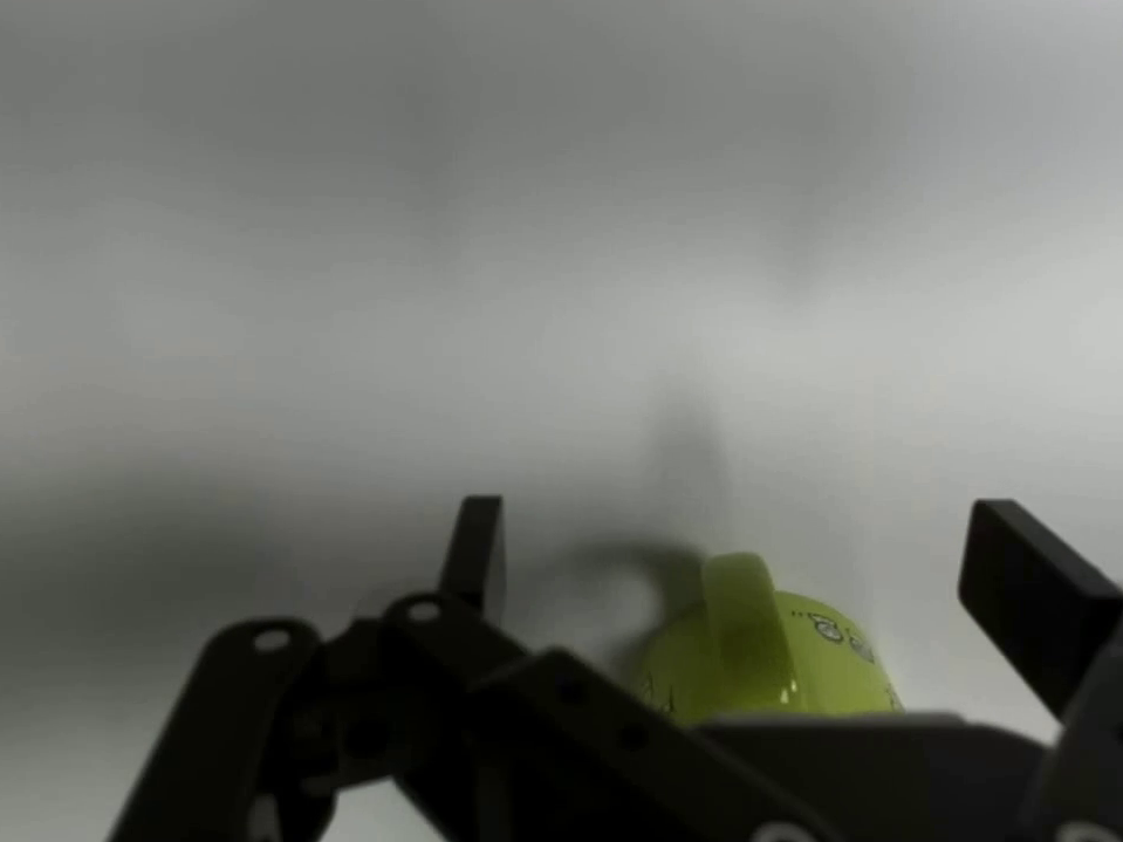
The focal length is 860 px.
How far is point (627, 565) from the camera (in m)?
0.28
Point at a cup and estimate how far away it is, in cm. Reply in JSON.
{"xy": [764, 651], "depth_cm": 20.1}
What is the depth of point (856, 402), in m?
0.25
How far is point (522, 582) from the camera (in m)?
0.28
